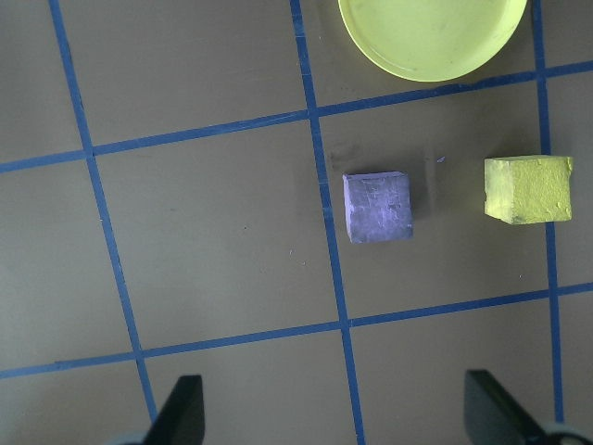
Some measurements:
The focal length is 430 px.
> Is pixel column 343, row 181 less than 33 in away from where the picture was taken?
Yes.
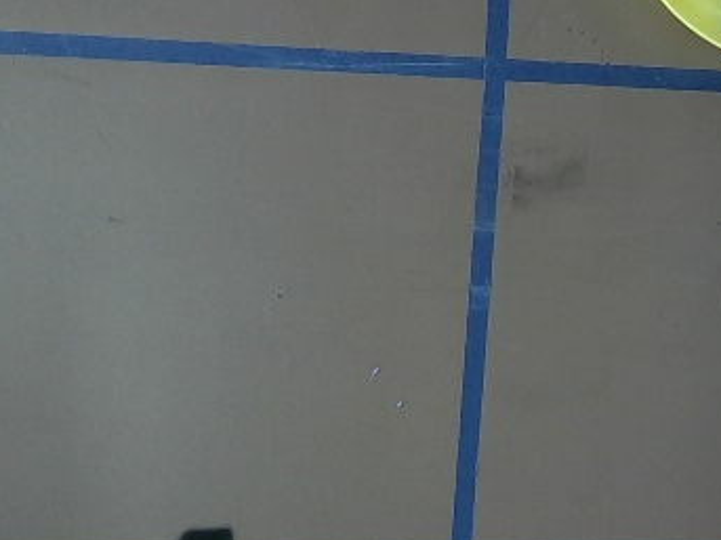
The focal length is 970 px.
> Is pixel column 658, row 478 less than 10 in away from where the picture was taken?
No.
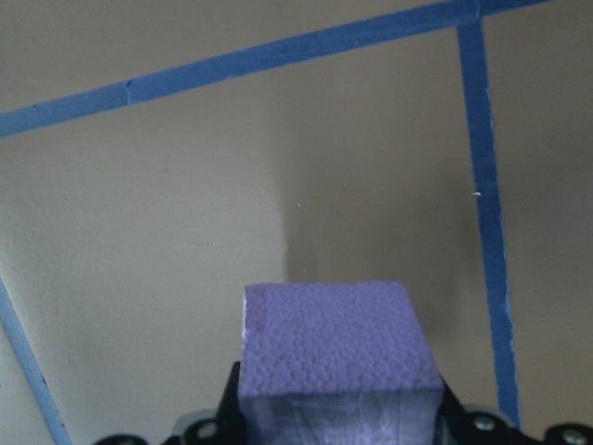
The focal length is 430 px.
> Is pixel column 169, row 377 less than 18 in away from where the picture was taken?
Yes.
